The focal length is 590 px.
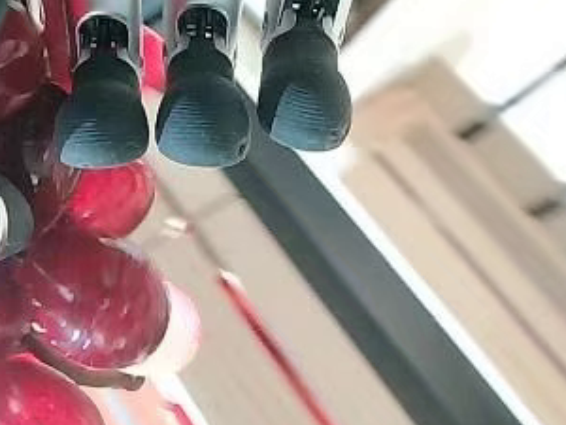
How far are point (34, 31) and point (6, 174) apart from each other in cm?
3.0

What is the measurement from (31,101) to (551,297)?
46.4 cm

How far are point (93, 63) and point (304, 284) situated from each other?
0.336 meters

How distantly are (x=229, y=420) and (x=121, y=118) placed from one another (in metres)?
0.299

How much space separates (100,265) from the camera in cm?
9.9

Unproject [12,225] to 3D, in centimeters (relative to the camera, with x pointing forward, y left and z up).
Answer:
(9.0, 4.3, -0.2)

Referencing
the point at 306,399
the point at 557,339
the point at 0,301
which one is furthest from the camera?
the point at 557,339

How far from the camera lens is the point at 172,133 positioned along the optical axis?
0.367 feet

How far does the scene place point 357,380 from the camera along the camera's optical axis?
0.422m

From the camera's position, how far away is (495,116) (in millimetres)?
489

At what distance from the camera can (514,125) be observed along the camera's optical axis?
0.486 meters

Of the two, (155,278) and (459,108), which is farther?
(459,108)

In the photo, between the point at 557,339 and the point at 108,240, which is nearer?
the point at 108,240

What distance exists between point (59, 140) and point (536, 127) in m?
0.439

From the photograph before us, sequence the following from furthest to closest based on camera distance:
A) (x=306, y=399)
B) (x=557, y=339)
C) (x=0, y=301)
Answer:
(x=557, y=339), (x=306, y=399), (x=0, y=301)

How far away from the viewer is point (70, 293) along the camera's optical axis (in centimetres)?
9.7

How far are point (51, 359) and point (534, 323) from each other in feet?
1.385

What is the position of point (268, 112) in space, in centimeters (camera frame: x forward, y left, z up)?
(11.8, 0.3, 2.0)

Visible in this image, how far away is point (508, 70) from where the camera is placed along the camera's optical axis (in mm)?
471

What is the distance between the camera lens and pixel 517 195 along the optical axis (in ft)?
1.656

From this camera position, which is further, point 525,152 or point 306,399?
point 525,152

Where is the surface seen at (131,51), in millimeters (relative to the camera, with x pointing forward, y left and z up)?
(122, 32, 34)

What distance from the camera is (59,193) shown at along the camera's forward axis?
10.4 cm
